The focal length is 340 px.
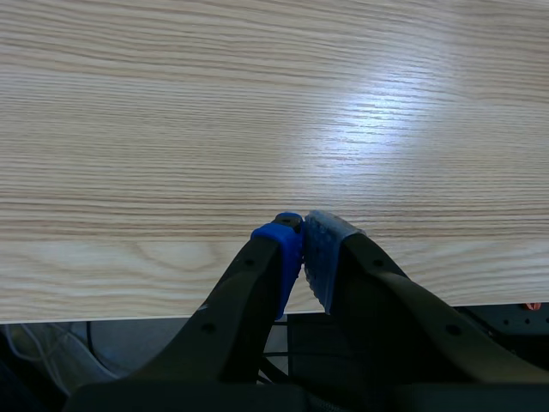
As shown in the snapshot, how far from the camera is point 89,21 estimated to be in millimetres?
176

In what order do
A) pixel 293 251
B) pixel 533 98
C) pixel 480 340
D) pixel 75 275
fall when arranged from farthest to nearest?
1. pixel 533 98
2. pixel 75 275
3. pixel 293 251
4. pixel 480 340

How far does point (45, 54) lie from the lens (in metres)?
0.168

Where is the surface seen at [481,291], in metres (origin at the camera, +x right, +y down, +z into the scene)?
(0.109, 0.042, 0.178)

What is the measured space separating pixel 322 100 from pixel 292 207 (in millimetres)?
64

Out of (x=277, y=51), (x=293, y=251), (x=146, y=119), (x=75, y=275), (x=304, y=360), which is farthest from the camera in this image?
(x=304, y=360)

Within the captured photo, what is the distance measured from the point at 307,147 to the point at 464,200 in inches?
3.69

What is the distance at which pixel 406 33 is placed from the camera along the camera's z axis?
20.8 centimetres

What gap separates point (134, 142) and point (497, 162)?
203mm

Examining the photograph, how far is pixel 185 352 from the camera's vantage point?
0.200 feet

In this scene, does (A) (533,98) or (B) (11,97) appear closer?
(B) (11,97)

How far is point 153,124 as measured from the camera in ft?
0.555

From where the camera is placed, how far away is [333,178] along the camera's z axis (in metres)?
0.178

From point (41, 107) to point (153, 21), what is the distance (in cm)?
7.4

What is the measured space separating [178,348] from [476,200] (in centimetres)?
18.5

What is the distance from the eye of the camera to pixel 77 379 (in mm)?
743

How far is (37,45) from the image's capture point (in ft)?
0.553

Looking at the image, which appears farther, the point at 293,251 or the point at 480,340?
the point at 293,251

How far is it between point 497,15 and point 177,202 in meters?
0.241

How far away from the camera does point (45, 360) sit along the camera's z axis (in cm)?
74.1

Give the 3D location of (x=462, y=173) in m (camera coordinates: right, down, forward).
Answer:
(0.106, -0.023, 0.192)

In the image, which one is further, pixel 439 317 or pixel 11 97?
pixel 11 97

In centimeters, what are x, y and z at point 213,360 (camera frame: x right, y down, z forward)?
(-1.1, 2.6, 5.9)
